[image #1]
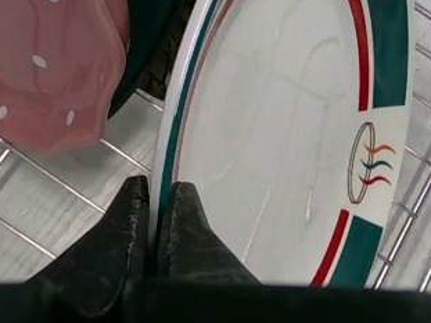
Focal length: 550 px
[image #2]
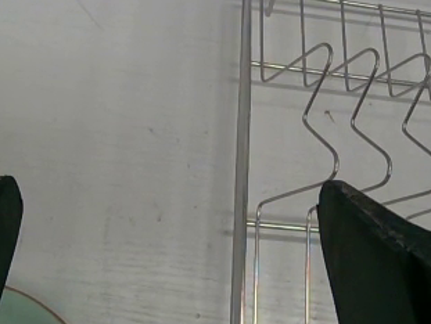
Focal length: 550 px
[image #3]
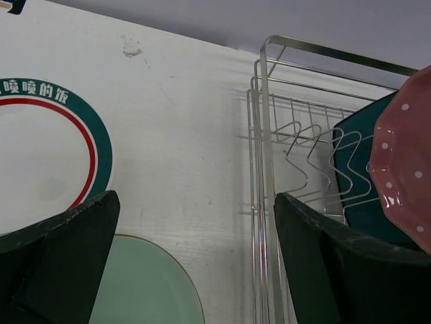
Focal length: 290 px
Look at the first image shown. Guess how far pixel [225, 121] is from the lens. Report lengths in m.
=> approx. 0.184m
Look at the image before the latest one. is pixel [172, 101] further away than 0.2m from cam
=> yes
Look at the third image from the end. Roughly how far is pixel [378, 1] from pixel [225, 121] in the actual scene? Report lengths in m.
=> approx. 0.108m
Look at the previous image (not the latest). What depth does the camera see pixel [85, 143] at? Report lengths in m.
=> approx. 0.352m
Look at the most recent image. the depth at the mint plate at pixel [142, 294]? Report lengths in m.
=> approx. 0.290m
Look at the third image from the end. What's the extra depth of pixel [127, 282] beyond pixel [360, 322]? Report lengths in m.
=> approx. 0.046m
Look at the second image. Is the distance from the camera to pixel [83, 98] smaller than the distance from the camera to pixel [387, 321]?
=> no
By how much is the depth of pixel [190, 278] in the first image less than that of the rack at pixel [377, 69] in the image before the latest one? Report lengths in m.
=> 0.324m
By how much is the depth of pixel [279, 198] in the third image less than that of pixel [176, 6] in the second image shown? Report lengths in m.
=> 0.255m
